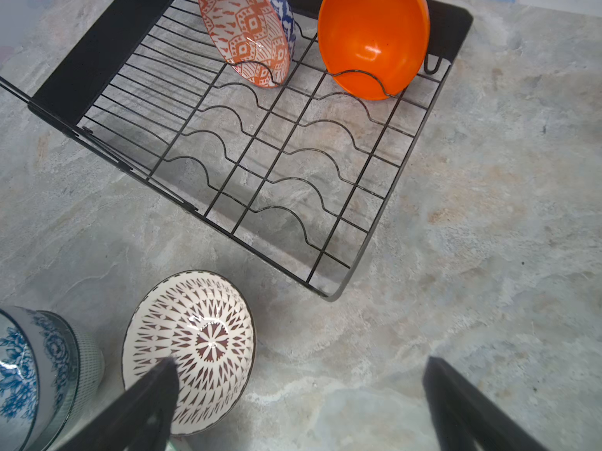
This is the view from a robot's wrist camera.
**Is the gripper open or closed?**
The gripper is open.

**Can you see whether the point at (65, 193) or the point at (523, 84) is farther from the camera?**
the point at (65, 193)

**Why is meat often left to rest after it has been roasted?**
Resting allows the juices to redistribute, so that less liquid is lost when the meat is carved.

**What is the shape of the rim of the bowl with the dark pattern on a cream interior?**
Round

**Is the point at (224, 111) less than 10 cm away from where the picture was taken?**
no

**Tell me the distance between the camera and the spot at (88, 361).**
22.3 cm

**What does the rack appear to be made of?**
Black metal wire

